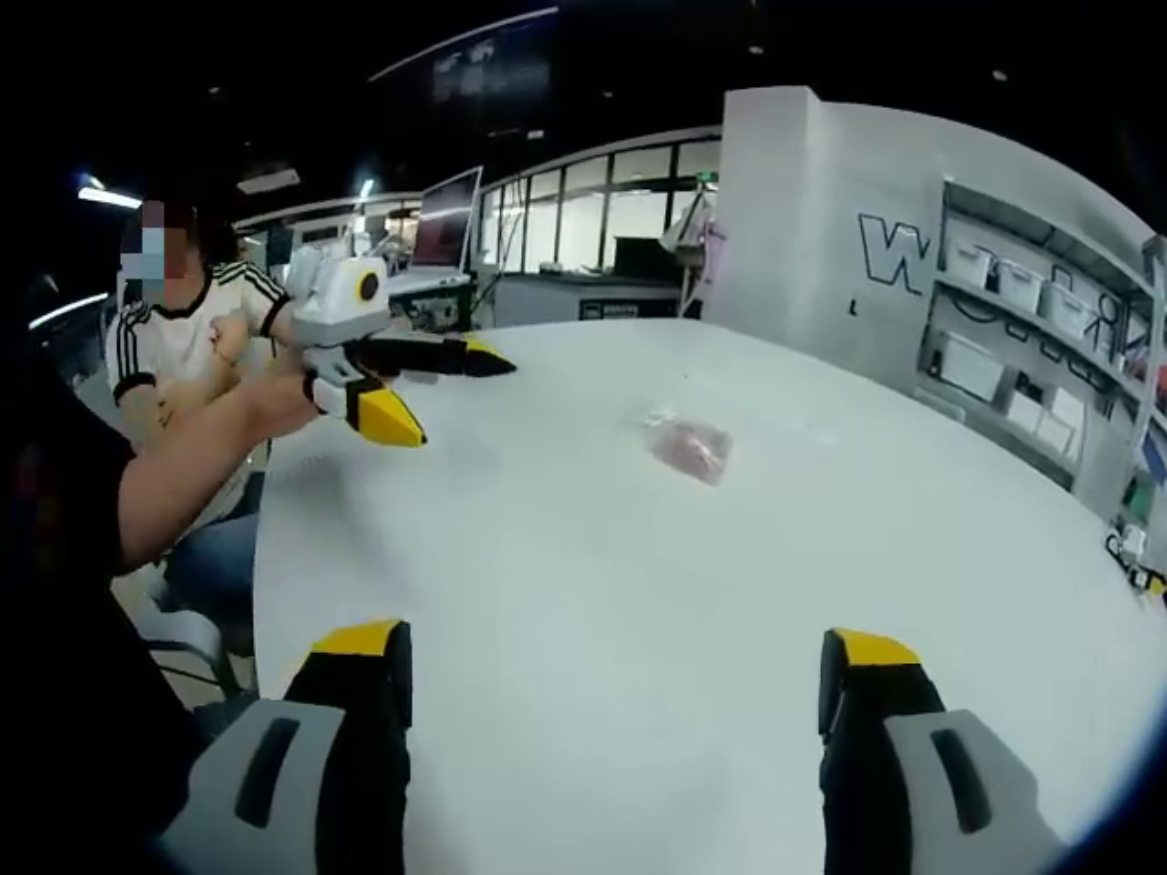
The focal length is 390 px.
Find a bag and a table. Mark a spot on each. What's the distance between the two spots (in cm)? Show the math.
Bag: at (688, 449), depth ≈ 38.1 cm
Table: at (730, 602), depth ≈ 21.9 cm
Gap across the image ≈ 9.8 cm
Depth gap = 38.1 - 21.9 = 16.2 cm
Straight-line distance = √(gap across the image² + depth gap²) = √(9.8² + 16.2²) = 18.9 cm
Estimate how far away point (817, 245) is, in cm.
207.6
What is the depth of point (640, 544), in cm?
26.5
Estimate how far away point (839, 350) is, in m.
2.331
